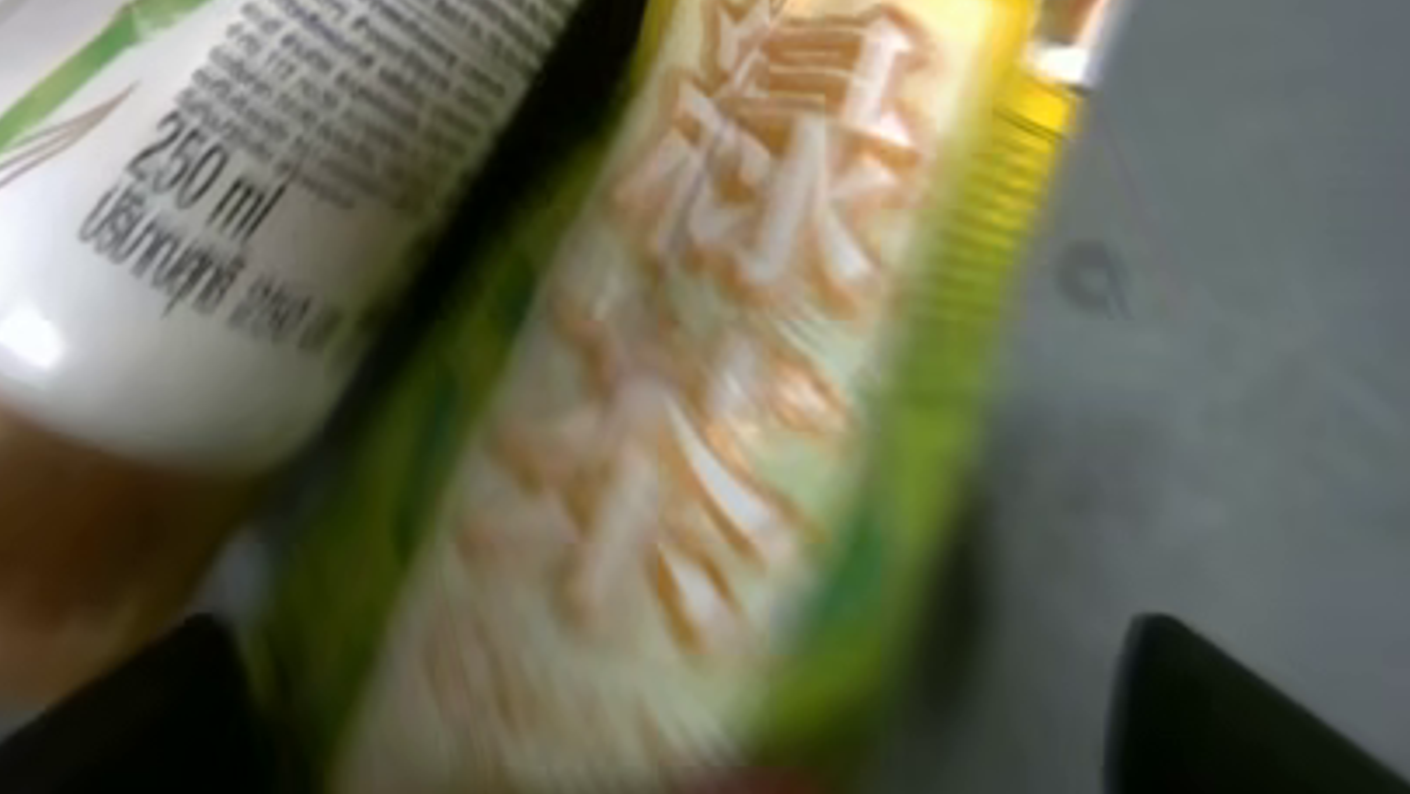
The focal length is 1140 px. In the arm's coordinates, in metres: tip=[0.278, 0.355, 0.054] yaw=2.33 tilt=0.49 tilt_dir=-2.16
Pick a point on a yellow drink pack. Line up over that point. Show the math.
Yellow drink pack: at (583, 642)
Going straight down, the gripper lands at: (649, 680)
Gap right in the image: about -0.001 m
Gap up in the image: about 0.011 m
Image right, in the arm's axes = (cos(yaw), sin(yaw)) = (cos(2.33), sin(2.33)) = (-0.688, 0.725)
Image up, in the arm's axes = (-sin(yaw), cos(yaw)) = (-0.725, -0.688)
Move = gap right * image right + gap up * image up = -0.001 * (-0.688, 0.725) + 0.011 * (-0.725, -0.688) = (-0.007, -0.008) m
Target = tip + move = (0.278, 0.355) + (-0.007, -0.008) = (0.271, 0.347) m
Length of the move = sqrt((-0.007)^2 + (-0.008)^2) = 0.011 m
Lined up to begin with (within 0.02 m)? 0.011 < 0.02, so yes
